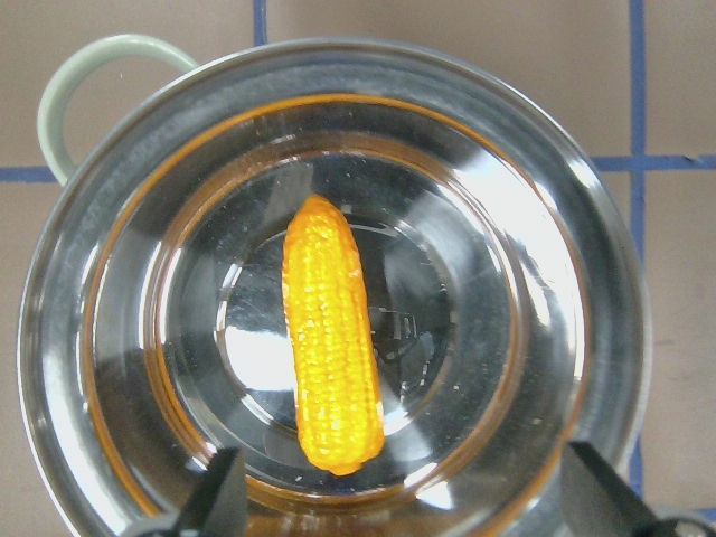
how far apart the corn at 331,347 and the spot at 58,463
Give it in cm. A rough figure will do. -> About 13 centimetres
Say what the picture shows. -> A yellow ear of corn, which looks like a toy, lies in a shiny round metal dish on a tiled surface.
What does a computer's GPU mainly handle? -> Graphics and parallel calculations
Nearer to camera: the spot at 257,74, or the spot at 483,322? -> The spot at 257,74
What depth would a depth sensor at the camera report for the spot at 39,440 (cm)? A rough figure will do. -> About 21 centimetres
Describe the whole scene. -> A round, shiny metal dish sits on beige tiles with blue lines between them, and a yellow ear of corn lies in its middle. A pale green curved piece, like a handle, shows behind the dish at the upper left. Dark gripper fingers are partly visible along the bottom edge.
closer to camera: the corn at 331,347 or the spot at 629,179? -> The corn at 331,347
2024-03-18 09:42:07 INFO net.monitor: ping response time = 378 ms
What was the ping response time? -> The ping response time was 378 ms.
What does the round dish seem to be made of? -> Shiny metal
